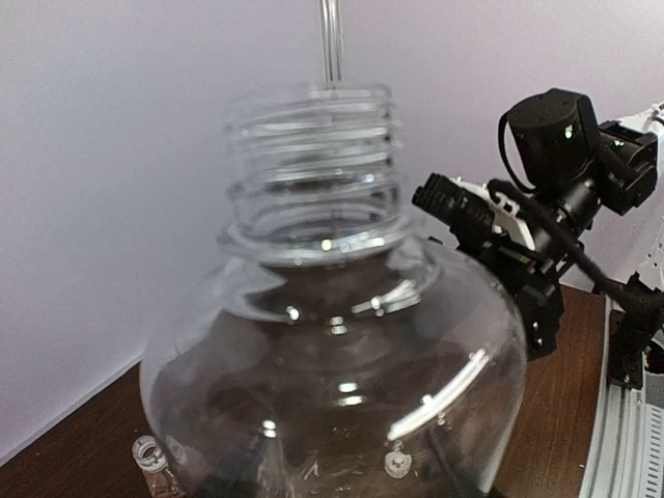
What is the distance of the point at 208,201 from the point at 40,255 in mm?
332

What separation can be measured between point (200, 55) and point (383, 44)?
41.9cm

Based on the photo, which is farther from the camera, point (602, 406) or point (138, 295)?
point (138, 295)

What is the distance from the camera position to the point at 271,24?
63.0 centimetres

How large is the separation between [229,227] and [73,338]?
381mm

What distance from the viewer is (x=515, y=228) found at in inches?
8.82

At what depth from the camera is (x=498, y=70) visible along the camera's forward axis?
1.928 feet

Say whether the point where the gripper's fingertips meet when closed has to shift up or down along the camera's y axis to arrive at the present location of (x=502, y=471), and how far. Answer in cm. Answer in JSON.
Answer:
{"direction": "down", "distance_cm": 21.3}

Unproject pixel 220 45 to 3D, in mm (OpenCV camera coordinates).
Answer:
(-232, -413, 558)

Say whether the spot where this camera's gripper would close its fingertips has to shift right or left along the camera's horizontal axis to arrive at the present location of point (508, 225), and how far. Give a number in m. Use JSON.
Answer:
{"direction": "right", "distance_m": 0.119}

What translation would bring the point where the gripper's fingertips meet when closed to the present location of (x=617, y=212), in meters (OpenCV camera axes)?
(0.238, -0.094, 0.142)

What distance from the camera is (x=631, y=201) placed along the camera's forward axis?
224 mm

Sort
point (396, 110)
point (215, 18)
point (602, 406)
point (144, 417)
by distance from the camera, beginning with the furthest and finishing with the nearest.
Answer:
point (396, 110) → point (215, 18) → point (144, 417) → point (602, 406)

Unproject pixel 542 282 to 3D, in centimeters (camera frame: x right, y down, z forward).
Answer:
(12.9, 1.5, 19.9)

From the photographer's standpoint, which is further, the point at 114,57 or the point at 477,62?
the point at 477,62

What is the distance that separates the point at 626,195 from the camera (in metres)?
0.22

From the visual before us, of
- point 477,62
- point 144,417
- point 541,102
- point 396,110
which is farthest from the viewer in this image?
point 396,110

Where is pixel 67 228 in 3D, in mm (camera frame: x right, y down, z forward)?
(-427, -48, 430)

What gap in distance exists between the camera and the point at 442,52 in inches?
25.15

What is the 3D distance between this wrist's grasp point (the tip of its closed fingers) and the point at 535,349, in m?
0.18

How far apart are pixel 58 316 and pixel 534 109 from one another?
0.68m

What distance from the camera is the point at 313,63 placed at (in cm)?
76.7

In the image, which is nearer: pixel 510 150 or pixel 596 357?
pixel 596 357

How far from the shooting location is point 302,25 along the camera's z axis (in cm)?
70.0

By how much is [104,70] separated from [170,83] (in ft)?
0.42

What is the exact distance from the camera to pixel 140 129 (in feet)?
1.61

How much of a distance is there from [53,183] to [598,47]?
94.9cm
